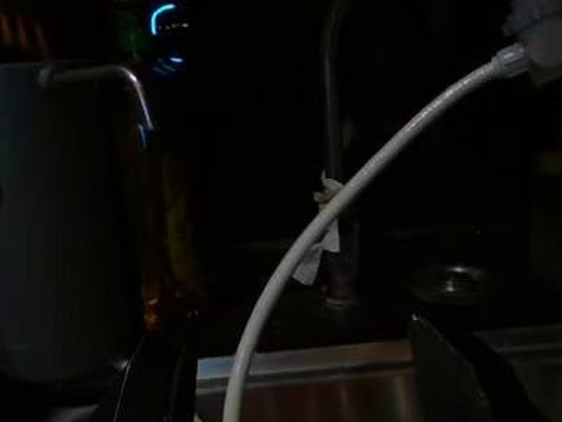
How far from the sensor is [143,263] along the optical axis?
50.5 centimetres

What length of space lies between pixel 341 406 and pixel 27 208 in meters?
0.288

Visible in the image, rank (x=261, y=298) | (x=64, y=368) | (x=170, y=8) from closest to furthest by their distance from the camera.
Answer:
(x=261, y=298) < (x=64, y=368) < (x=170, y=8)

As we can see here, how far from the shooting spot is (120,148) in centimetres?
47.8

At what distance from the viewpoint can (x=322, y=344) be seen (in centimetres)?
51.0

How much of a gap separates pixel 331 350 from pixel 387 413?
6.8cm

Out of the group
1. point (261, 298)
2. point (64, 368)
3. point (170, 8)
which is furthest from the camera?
point (170, 8)

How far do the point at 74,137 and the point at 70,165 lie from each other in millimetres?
20

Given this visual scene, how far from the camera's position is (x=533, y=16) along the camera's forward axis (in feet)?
1.291

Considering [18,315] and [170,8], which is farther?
[170,8]

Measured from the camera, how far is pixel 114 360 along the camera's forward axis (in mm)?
486

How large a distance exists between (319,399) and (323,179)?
185mm

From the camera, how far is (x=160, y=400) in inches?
3.05

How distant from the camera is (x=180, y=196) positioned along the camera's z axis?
510 millimetres

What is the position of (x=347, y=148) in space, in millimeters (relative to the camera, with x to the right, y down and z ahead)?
(60, -57, 556)

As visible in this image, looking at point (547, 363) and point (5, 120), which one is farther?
point (547, 363)

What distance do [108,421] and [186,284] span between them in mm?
458

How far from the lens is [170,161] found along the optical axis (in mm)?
498

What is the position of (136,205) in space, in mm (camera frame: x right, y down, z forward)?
(-119, -4, 491)

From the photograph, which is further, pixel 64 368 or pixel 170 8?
pixel 170 8

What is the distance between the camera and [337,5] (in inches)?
18.66

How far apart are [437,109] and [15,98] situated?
28.2 centimetres

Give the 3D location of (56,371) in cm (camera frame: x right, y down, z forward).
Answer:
(-17.5, 12.5, 45.7)
